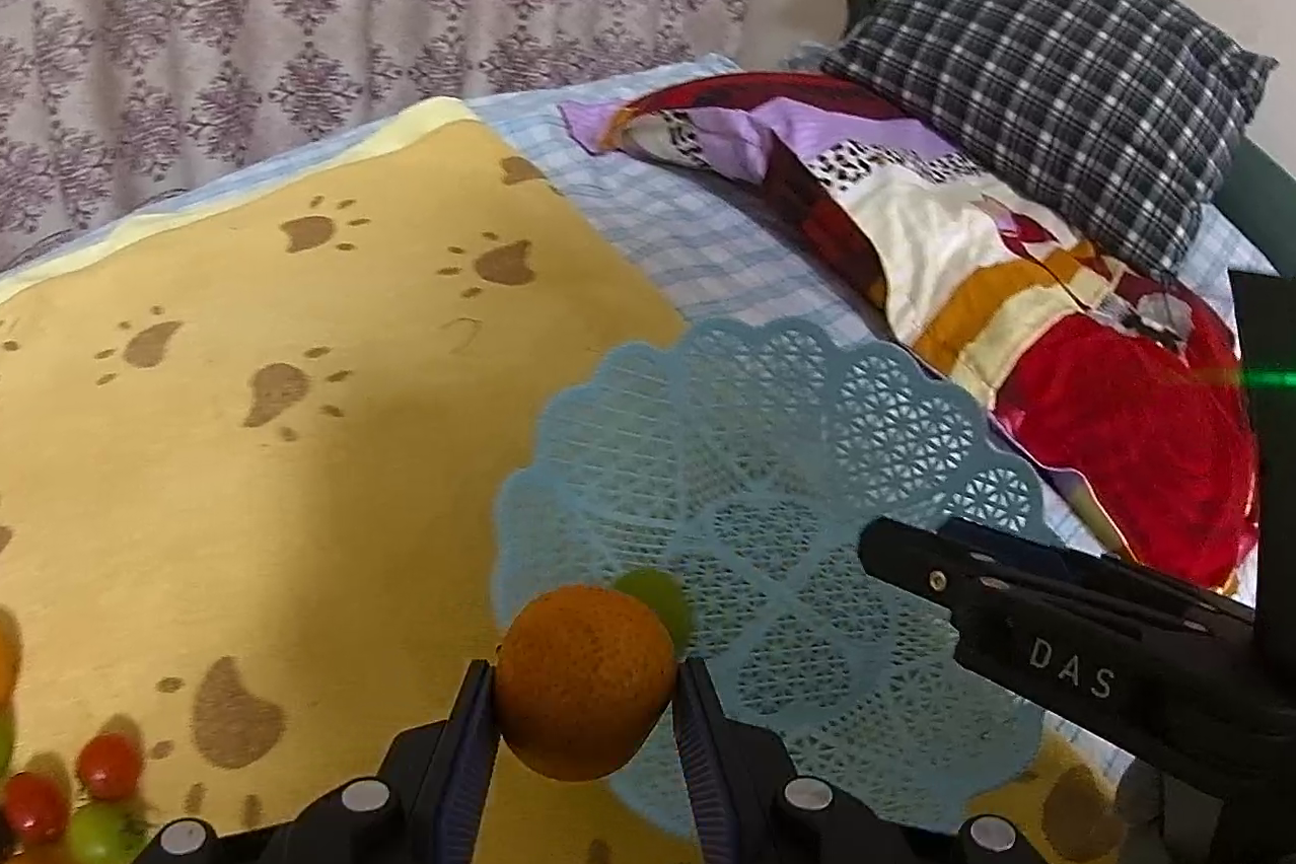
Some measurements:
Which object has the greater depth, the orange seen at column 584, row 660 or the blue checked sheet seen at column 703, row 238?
the blue checked sheet

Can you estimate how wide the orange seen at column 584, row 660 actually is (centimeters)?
about 3.2 centimeters

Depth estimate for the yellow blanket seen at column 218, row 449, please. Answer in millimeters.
about 259 millimeters

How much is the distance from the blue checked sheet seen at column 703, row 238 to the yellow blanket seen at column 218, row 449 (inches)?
about 13.6 inches

